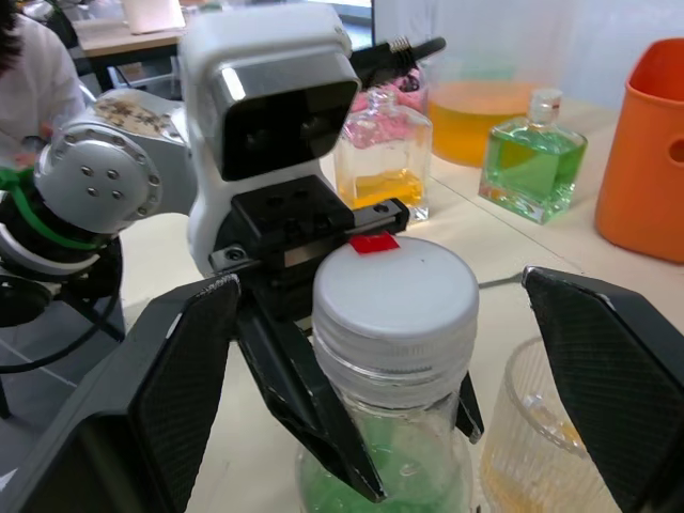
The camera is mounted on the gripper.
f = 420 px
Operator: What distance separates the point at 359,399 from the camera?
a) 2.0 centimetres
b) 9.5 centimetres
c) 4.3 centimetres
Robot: b)
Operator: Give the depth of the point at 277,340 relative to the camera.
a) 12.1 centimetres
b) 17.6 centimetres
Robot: a)
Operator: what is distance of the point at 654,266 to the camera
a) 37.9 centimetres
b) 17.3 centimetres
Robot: a)
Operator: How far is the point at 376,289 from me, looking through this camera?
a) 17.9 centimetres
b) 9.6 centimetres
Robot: b)
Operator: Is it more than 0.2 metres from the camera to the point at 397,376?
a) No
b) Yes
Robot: a)
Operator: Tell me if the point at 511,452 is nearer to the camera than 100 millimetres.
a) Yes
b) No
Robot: b)
